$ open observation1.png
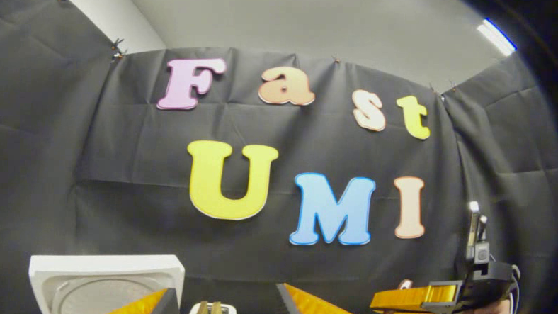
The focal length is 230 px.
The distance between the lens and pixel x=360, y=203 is 91.3 cm.
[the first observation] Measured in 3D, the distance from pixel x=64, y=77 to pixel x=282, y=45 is 228.8 cm.
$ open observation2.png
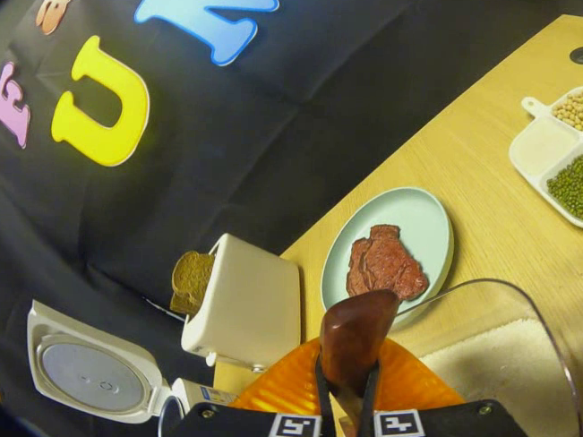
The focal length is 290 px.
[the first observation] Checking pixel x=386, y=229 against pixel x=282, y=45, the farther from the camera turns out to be pixel x=282, y=45.
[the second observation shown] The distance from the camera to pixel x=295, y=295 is 44.5 cm.
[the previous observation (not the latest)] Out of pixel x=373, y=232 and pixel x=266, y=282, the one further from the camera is pixel x=373, y=232.
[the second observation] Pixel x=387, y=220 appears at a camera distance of 38.3 cm.
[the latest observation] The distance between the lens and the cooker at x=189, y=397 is 26.7 cm.
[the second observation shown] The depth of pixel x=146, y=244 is 72.6 cm.
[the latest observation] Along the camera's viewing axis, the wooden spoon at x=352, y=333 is 8.7 cm out.
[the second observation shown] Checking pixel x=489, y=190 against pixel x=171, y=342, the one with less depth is pixel x=489, y=190.
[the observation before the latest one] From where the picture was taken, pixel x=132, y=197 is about 75.5 cm away.
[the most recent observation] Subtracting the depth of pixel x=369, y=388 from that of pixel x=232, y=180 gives 52.1 cm.
